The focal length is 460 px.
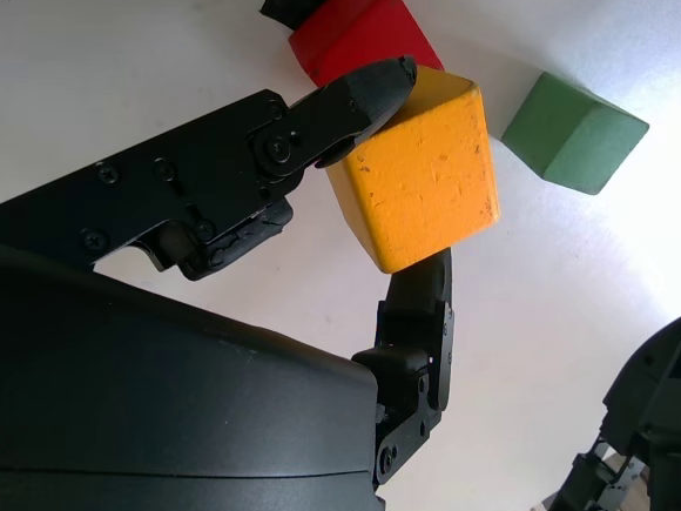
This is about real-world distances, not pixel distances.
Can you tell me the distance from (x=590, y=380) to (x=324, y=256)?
1.196ft

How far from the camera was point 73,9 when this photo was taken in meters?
0.196

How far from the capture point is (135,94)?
0.222m

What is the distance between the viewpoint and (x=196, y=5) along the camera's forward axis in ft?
0.671

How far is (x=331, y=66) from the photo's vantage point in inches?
7.59

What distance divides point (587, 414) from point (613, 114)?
436mm

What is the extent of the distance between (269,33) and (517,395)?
1.396 ft

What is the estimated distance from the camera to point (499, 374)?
0.451m

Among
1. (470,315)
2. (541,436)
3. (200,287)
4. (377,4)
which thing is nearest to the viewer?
(377,4)

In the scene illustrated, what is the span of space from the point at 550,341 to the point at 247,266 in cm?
30.3

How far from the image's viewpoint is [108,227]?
74 mm

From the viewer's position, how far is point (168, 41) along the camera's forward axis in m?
0.211

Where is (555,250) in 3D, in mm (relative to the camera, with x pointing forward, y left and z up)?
(363, -170, 4)

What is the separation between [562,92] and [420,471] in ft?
1.442

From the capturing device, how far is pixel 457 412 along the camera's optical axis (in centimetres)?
47.3

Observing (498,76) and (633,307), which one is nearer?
(498,76)

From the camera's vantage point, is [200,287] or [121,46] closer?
[121,46]

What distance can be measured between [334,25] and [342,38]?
0.012 meters

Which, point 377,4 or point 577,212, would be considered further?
point 577,212

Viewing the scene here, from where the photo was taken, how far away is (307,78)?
23.4cm

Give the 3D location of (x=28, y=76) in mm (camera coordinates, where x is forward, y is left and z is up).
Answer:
(208, 142, 81)

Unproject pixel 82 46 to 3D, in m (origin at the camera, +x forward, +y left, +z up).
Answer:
(0.205, 0.116, 0.094)

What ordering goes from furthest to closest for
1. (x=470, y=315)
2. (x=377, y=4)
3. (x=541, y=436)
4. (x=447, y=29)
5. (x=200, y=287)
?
(x=541, y=436) → (x=470, y=315) → (x=200, y=287) → (x=447, y=29) → (x=377, y=4)
